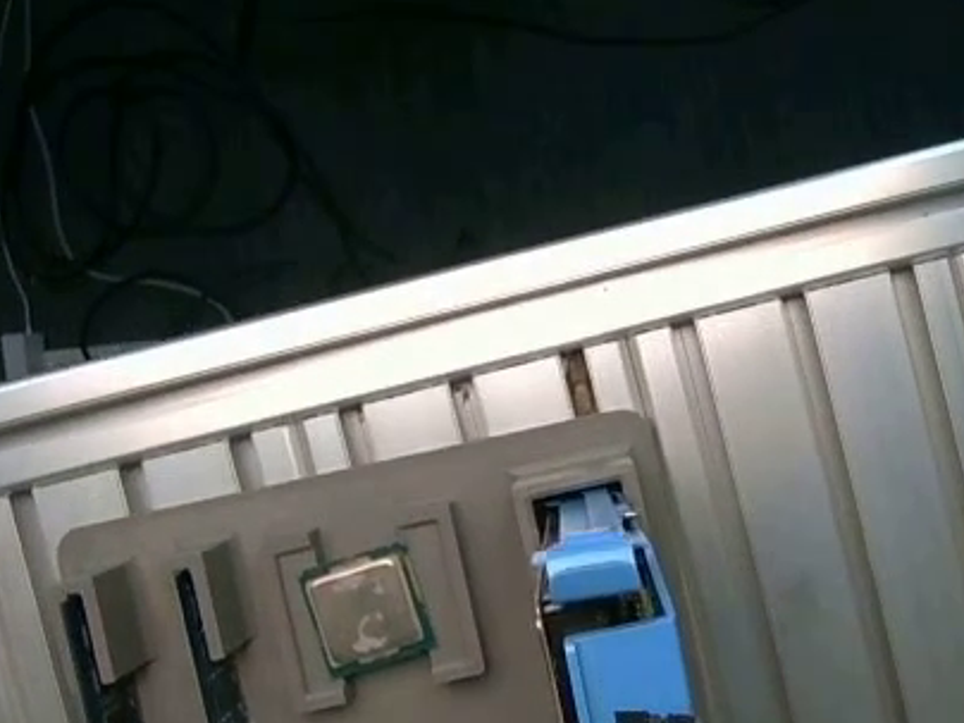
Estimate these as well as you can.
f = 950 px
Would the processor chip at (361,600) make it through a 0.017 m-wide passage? No
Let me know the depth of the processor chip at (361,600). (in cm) Somewhere near 31.0 cm.
